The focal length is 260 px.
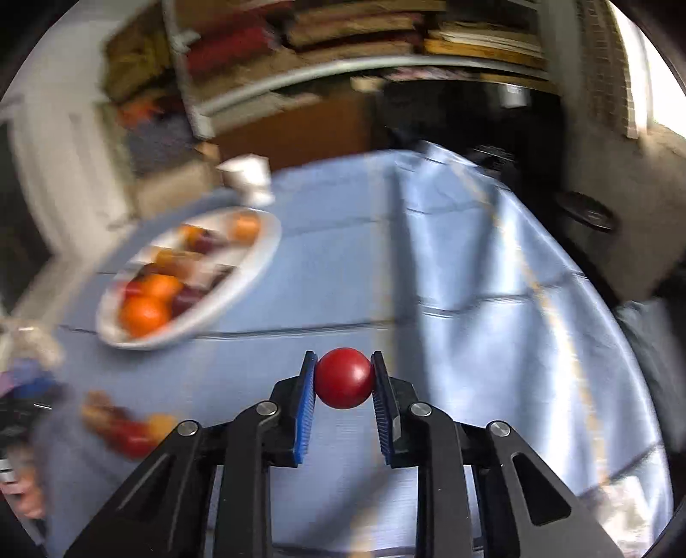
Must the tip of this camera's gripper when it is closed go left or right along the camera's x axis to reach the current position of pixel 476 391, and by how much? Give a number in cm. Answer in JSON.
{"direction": "right", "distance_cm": 7.8}

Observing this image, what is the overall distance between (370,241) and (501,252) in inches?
5.32

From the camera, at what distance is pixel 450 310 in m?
0.19

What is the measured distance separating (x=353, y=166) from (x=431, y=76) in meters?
0.93

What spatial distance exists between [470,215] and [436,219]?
43 millimetres

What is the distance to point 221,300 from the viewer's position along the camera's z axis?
0.21m

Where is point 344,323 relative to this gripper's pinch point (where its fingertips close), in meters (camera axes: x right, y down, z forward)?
(-0.002, -0.013, 0.072)

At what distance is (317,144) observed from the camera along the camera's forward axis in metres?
1.09

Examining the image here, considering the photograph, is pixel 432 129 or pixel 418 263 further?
pixel 432 129

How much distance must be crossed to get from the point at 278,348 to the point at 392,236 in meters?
0.17

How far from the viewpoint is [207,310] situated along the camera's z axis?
0.667 ft

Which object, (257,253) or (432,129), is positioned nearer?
(257,253)

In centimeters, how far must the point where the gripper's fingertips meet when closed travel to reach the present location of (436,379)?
5.4

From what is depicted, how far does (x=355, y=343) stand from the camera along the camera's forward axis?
0.609ft

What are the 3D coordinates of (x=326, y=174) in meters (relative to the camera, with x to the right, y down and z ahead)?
(-0.035, -0.227, 0.473)

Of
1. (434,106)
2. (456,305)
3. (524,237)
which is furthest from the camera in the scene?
(434,106)

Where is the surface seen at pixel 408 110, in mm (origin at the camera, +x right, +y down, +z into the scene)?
(269, -774, 905)

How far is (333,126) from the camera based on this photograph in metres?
1.03

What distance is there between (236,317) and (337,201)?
0.23 meters

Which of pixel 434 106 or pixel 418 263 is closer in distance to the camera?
pixel 418 263

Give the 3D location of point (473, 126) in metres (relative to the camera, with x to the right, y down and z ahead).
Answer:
(0.595, -0.768, 0.938)

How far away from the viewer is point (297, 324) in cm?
20.9

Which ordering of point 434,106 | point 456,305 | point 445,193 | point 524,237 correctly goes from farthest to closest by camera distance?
point 434,106 > point 445,193 > point 524,237 > point 456,305

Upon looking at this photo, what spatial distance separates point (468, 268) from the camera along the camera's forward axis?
21.3 cm

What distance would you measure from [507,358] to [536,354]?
22 millimetres

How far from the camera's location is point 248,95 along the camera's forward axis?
96.3 centimetres

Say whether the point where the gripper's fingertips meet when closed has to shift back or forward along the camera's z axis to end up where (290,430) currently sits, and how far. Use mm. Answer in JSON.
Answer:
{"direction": "back", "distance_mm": 61}
